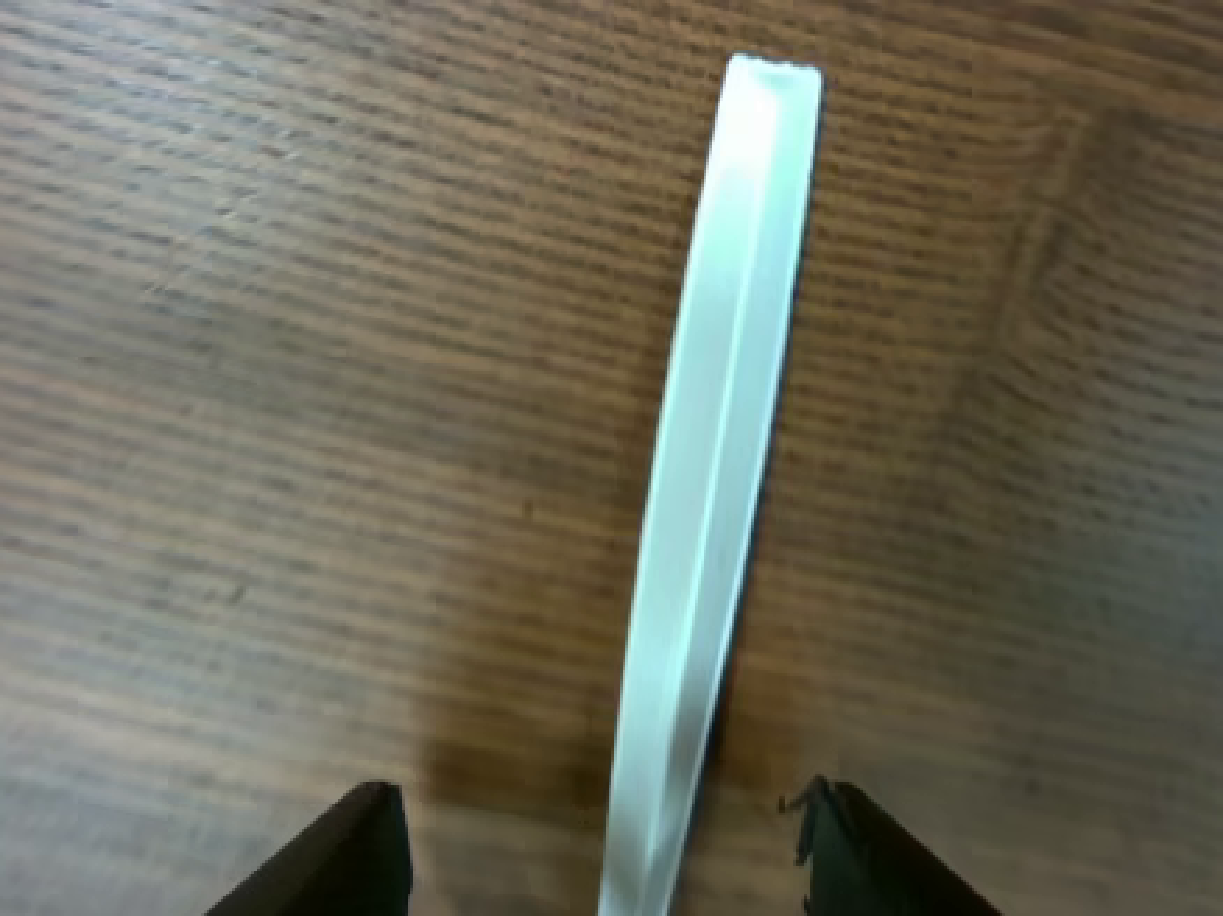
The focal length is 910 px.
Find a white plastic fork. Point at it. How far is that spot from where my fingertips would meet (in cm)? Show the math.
Where the fingertips would meet: pixel (607, 825), depth ≈ 9.5 cm
White plastic fork: pixel (730, 347), depth ≈ 9.1 cm
Ahead = object depth − fingertip depth = 9.1 − 9.5 = -0.4 cm
Right of the fingertips ≈ 1.2 cm
Down from the fingertips ≈ -4.9 cm
Distance = √(ahead² + right² + down²) = √((-0.4)² + 1.2² + (-4.9)²) = 5.1 cm
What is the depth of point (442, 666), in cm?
10.2
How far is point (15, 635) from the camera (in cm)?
10.1
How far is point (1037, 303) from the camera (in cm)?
9.1
